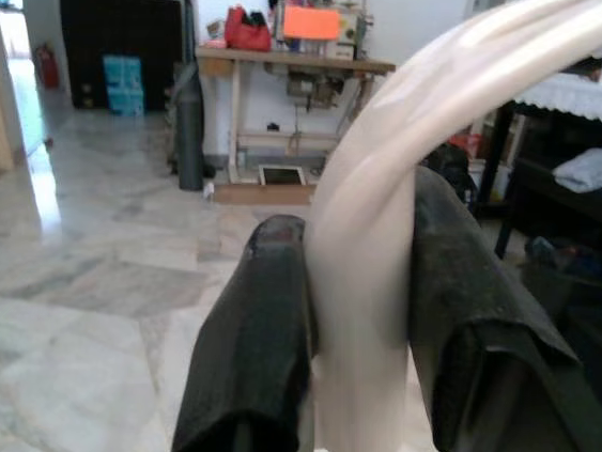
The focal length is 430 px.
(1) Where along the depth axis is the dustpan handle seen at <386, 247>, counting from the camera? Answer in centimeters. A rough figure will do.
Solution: 7 cm.
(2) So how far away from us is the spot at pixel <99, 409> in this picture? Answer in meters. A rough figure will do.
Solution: 0.98 m.
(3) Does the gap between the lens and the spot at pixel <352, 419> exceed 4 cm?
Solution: Yes.
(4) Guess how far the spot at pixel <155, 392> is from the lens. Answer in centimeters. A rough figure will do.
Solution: 103 cm.
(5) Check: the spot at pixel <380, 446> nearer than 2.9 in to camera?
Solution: No.
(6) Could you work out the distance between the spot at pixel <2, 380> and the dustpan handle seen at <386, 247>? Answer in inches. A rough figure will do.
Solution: 50 in.
